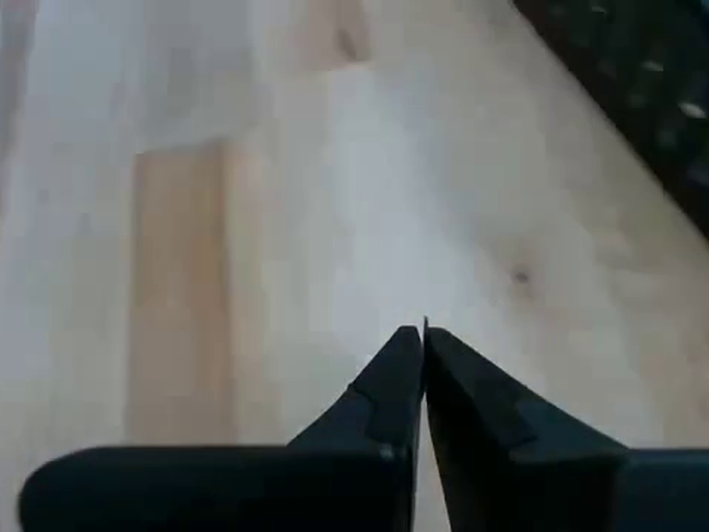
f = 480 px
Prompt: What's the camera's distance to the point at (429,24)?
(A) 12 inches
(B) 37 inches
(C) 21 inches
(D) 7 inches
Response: (D) 7 inches

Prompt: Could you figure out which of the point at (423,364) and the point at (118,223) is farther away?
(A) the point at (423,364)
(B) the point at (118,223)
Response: (B) the point at (118,223)

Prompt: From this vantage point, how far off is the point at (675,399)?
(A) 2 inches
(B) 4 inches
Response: (B) 4 inches

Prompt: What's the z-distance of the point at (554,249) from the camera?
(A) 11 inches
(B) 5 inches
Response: (B) 5 inches

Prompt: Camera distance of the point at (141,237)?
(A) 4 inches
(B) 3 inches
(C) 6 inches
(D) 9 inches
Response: (C) 6 inches

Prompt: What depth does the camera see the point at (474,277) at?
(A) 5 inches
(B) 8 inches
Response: (A) 5 inches

